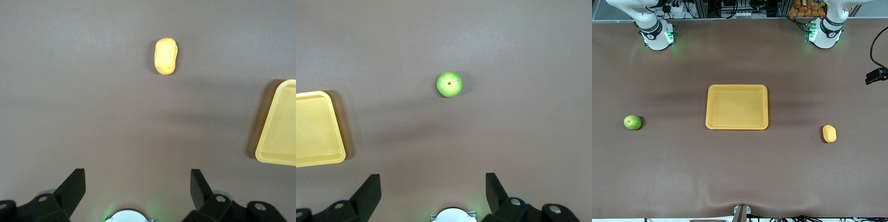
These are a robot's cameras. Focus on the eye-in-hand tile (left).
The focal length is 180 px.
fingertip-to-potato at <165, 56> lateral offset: right by 4.9 centimetres
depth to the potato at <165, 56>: 43.9 centimetres
